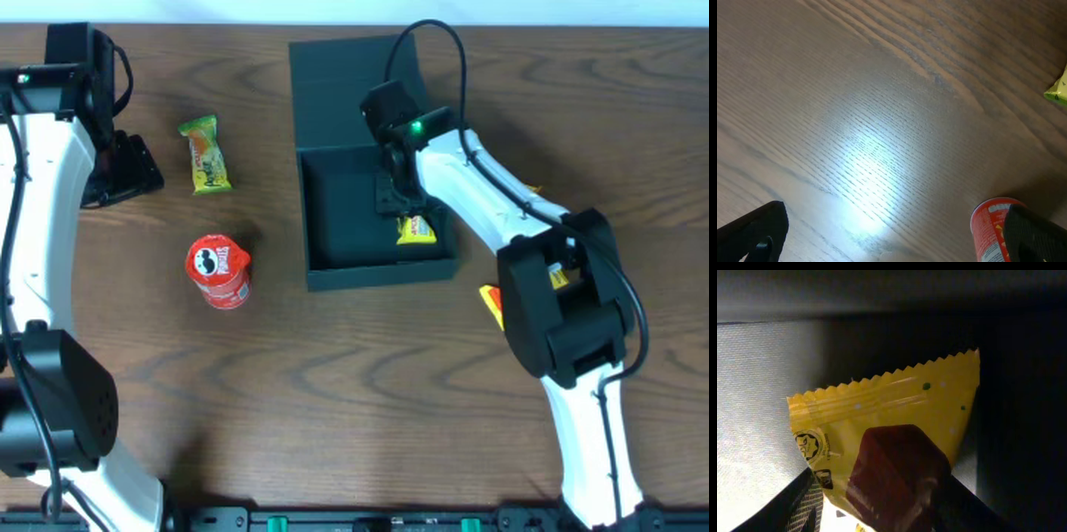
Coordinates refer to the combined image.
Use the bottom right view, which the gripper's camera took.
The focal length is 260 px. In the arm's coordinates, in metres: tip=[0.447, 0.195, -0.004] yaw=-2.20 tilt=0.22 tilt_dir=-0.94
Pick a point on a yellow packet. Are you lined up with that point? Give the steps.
Yellow packet: at (889, 414)
Going straight down, the gripper lands at: (870, 483)
Error right in the image ≈ 0.004 m
Error up in the image ≈ 0.032 m
Image right, in the arm's axes = (cos(yaw), sin(yaw)) = (cos(-2.20), sin(-2.20)) = (-0.589, -0.808)
Image up, in the arm's axes = (-sin(yaw), cos(yaw)) = (0.808, -0.589)
Move = error right * image right + error up * image up = 0.004 * (-0.589, -0.808) + 0.032 * (0.808, -0.589) = (0.024, -0.022) m
Goal = tip + move = (0.447, 0.195) + (0.024, -0.022) = (0.471, 0.173) m
Length of the move = sqrt(0.024^2 + (-0.022)^2) = 0.033 m
Lined up (within 0.02 m)? 0.033 >= 0.02, so no
